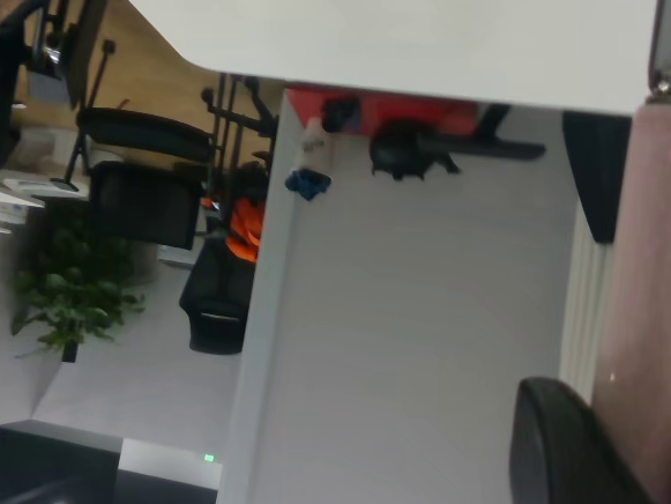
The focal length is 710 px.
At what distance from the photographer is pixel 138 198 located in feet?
9.139

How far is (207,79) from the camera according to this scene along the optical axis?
2807 mm

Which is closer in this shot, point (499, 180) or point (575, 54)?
point (575, 54)

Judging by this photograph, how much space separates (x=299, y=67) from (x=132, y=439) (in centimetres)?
462.1

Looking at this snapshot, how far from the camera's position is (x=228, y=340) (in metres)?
3.240

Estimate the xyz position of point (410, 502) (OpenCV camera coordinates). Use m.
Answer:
(0.139, 0.465, 1.309)

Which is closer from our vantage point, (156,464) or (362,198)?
(362,198)

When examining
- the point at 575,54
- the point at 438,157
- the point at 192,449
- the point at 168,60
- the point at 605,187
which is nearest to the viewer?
the point at 575,54

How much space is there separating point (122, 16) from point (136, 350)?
9.476ft

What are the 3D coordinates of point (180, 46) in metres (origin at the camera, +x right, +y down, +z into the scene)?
(-0.131, -0.173, 0.605)

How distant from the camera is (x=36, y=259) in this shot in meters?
4.860

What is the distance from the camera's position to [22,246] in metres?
4.804

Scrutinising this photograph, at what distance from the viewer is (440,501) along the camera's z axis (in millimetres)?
1297

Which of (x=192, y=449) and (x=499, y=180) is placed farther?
(x=192, y=449)

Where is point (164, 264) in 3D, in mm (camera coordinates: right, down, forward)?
(-1157, 83, 4786)

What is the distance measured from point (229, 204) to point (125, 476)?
277.3cm

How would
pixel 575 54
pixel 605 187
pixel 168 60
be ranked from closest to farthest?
pixel 575 54 → pixel 605 187 → pixel 168 60

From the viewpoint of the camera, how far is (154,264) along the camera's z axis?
4.831 m

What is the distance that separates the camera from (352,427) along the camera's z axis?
1350mm

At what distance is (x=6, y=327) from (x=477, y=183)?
14.594 feet

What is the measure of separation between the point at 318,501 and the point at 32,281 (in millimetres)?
4022

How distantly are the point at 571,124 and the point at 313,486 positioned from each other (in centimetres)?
80.5

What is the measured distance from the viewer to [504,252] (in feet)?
4.306
